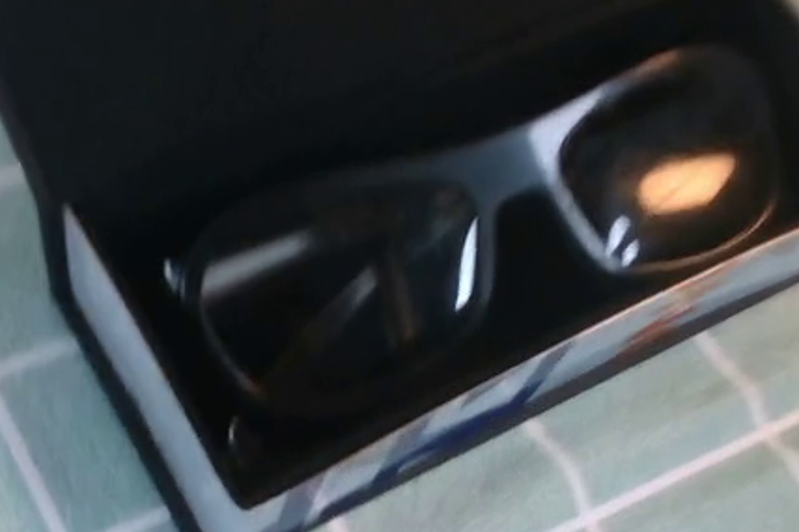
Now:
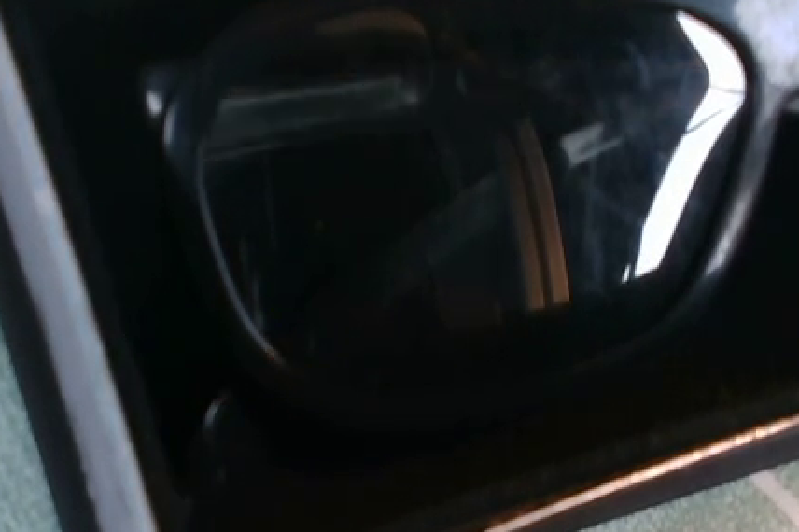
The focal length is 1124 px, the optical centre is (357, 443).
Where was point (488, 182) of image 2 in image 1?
[329, 295]
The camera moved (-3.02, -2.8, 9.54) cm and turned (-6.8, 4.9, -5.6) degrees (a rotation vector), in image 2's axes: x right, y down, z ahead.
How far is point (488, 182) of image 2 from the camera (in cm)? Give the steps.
In image 1: (329, 295)
Lens distortion: small
With the camera's turn undone = (329, 295) rotated by (6.8, -4.9, 5.6) degrees = (252, 149)
Shift in x = 252 - 488 = -236 px
Pixels from centre = 252 - 357 = -105 px
Depth = (focal length · move right - pixels from centre · move ahead) / shift = (1124 · (-3.02) - (-105) · 9.54) / (-236) = (-3394.48 - (-1001.7)) / (-236) = -2392.78 / (-236) = 10.1 cm
